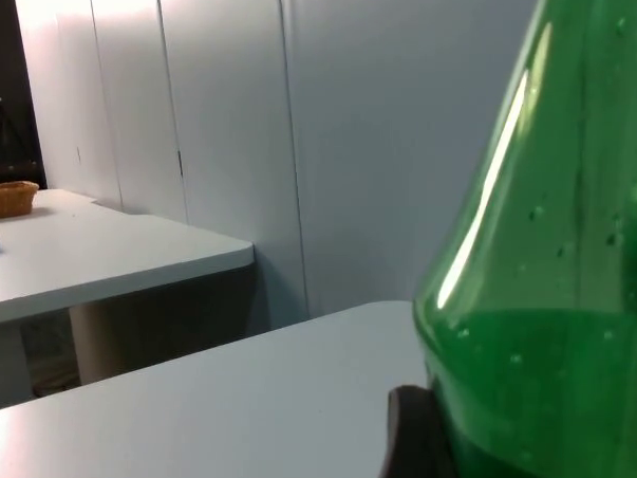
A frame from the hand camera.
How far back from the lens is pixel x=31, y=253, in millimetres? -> about 1057 millimetres
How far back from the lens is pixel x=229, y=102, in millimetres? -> about 940 millimetres
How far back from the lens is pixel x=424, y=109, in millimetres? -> about 600 millimetres
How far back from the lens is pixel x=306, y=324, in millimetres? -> about 593 millimetres
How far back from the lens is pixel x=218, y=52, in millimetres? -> about 947 millimetres
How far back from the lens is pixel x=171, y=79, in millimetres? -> about 1099 millimetres
